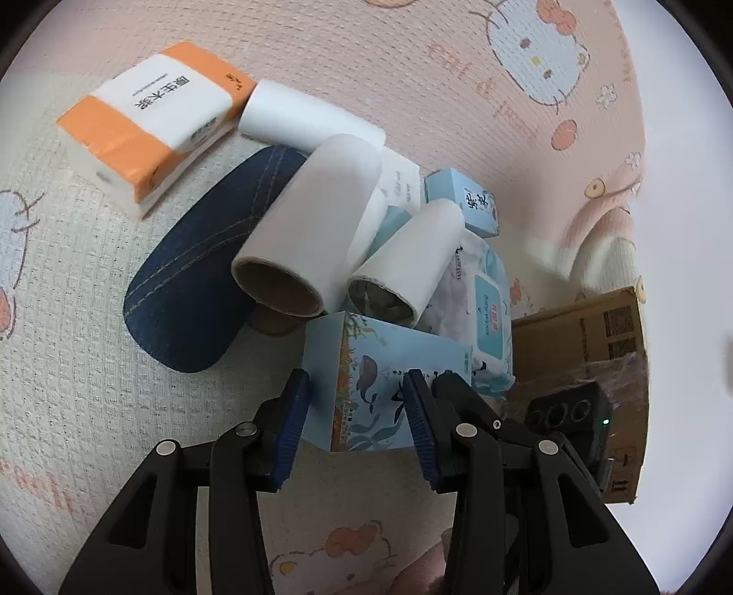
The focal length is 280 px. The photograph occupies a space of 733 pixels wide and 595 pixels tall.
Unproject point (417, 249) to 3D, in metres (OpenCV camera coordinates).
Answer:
(0.032, -0.031, 0.162)

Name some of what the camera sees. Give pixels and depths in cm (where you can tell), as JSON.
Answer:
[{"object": "orange-and-white soft tissue pack", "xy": [151, 119]}, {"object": "brown corrugated cardboard container", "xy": [581, 347], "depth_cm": 24.1}, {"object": "dark blue denim oval pouch", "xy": [197, 284], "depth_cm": 11.8}, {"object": "whale", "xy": [368, 372], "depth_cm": 12.1}, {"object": "cartoon-printed foam mat", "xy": [68, 321]}]

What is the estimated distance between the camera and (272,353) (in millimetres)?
167

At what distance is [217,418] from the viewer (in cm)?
13.5

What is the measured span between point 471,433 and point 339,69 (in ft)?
0.93

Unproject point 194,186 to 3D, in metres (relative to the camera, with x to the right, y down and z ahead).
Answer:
(-0.113, -0.076, 0.151)

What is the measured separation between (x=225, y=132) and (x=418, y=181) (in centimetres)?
20.2

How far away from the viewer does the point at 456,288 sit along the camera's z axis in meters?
0.23

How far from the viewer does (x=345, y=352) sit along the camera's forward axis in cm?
11.6

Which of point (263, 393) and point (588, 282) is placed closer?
point (263, 393)

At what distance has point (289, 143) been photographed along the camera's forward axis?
16.7cm

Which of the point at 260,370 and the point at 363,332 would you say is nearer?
the point at 363,332

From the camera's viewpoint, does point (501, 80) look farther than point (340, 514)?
Yes

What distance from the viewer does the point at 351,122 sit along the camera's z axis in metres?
0.17

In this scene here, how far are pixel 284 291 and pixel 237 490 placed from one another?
9.4cm

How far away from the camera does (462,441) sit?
2.82 inches

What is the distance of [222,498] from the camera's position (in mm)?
49

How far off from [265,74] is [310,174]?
0.15 meters
